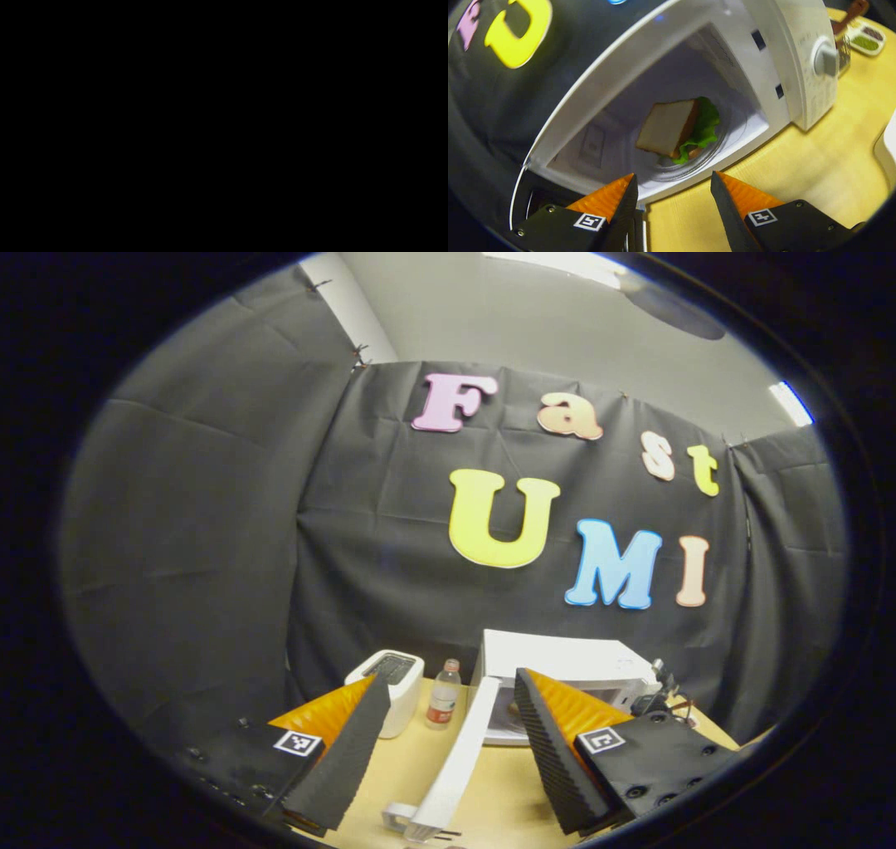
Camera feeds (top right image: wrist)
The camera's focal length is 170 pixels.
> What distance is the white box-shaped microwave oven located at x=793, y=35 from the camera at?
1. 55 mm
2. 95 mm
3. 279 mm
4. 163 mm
2
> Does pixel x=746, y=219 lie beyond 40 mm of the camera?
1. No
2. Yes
2
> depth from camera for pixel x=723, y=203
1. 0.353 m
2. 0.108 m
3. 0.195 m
2
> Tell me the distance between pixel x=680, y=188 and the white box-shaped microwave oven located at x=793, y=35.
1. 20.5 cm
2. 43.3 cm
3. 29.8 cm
3
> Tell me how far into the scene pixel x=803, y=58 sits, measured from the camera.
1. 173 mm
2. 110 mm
2
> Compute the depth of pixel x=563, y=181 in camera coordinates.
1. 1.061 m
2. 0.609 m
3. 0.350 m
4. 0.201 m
4
